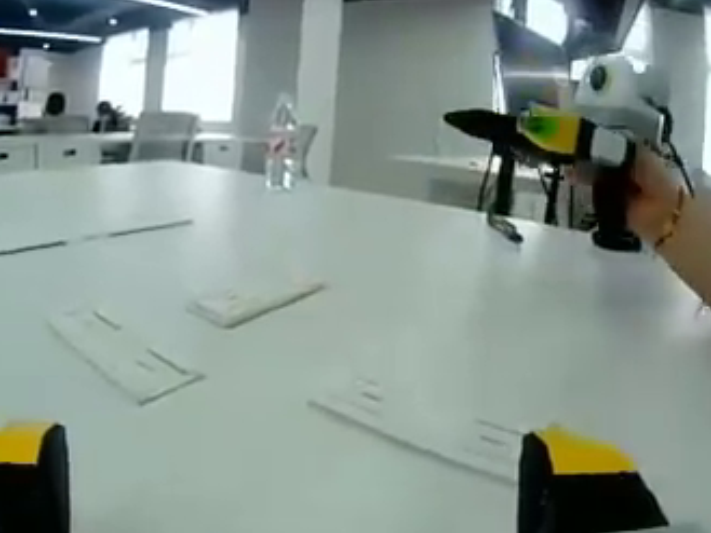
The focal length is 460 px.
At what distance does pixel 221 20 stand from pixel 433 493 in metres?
5.993

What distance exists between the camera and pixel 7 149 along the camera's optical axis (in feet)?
5.507

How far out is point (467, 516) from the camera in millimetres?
143

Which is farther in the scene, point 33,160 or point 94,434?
point 33,160

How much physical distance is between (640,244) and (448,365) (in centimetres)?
55.0

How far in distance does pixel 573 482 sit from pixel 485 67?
4.900m

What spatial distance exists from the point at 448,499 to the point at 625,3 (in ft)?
4.284

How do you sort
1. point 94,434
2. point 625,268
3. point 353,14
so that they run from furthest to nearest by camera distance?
point 353,14 > point 625,268 > point 94,434

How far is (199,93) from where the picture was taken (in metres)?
5.206

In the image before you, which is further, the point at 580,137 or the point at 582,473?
the point at 580,137

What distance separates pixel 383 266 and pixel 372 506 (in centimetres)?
29.5

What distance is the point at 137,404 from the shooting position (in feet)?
0.583

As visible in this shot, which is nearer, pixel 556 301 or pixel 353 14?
pixel 556 301

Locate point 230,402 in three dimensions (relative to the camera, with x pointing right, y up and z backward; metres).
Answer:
(-0.054, -0.062, -0.195)

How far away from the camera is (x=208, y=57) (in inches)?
200.78

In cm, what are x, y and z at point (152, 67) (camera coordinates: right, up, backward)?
(-266.1, 263.8, -523.2)

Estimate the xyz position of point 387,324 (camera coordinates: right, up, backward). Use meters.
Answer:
(0.022, -0.038, -0.300)

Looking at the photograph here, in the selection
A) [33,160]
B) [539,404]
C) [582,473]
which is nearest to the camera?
[582,473]

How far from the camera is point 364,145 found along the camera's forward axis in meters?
5.032

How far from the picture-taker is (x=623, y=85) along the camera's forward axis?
30.8 centimetres

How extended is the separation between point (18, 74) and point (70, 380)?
6943 mm

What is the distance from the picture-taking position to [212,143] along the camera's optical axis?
288.6cm

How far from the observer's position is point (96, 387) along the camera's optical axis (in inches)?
7.13
